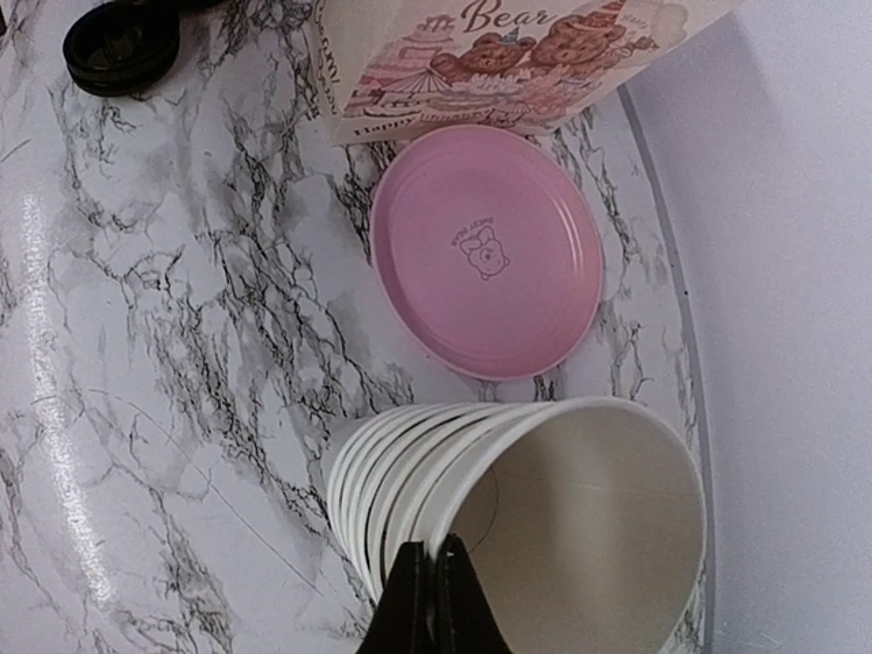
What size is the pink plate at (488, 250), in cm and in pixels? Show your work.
Actual span ≈ 19.7 cm
Opposite edges: (429, 134), (546, 368)
Apparent span = sqrt((546 - 429)^2 + (368 - 134)^2) = 262 px
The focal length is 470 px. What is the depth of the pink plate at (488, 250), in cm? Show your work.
Depth = focal length * actual span / apparent span = 470 * 19.7 / 262 = 35.3 cm
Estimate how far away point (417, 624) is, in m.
0.06
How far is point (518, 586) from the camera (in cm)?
15.2
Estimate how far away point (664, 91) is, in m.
0.43
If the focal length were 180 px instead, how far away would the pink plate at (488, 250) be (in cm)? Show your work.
Depth = focal length * actual span / apparent span = 180 * 19.7 / 262 = 13.5 cm
